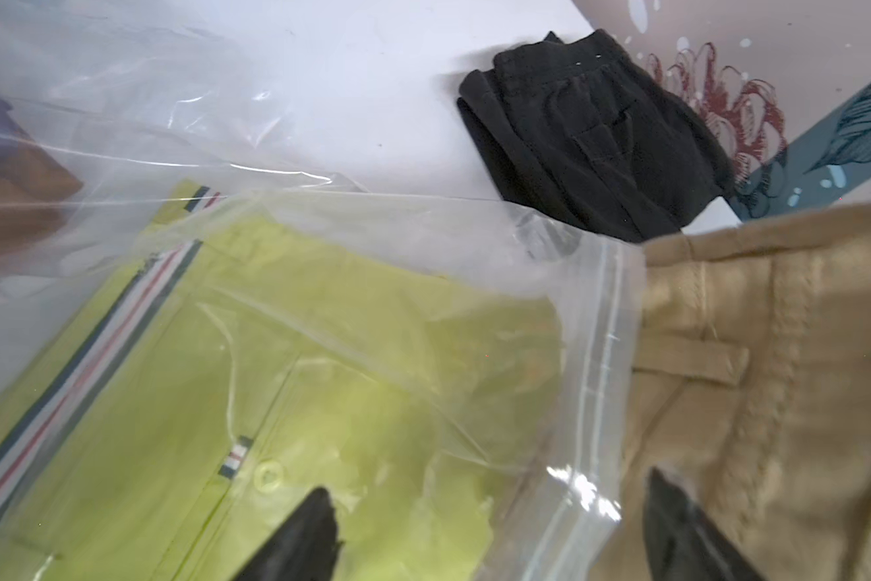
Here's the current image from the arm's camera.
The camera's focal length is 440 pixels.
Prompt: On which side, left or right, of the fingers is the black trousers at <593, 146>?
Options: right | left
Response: right

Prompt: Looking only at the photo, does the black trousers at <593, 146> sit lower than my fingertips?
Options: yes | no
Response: no

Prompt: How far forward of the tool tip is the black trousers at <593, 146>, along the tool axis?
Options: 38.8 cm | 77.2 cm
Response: 38.8 cm

